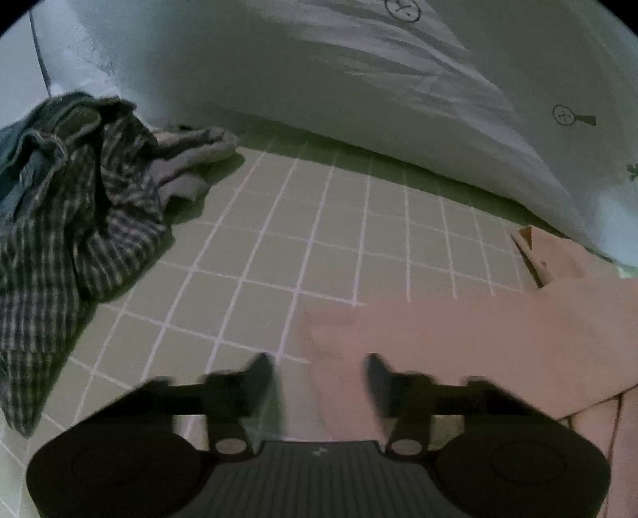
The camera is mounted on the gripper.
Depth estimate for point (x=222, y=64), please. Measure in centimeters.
21.9
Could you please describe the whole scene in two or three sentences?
A dark two-fingered gripper reaches in from the bottom over a pale green surface marked with white grid lines. A heap of dark checked, bluish and grey cloth lies on the left, and a smooth pink cloth is spread out on the right. A large whitish sheet-like material with small printed symbols covers the top of the view.
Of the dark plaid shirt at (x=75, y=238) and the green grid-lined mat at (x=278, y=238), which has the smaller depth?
dark plaid shirt
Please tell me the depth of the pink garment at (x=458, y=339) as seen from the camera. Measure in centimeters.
18.5
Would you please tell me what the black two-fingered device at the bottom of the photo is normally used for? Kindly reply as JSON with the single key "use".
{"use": "grasping and picking up objects"}
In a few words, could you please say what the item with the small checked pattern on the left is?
A dark plaid cloth garment
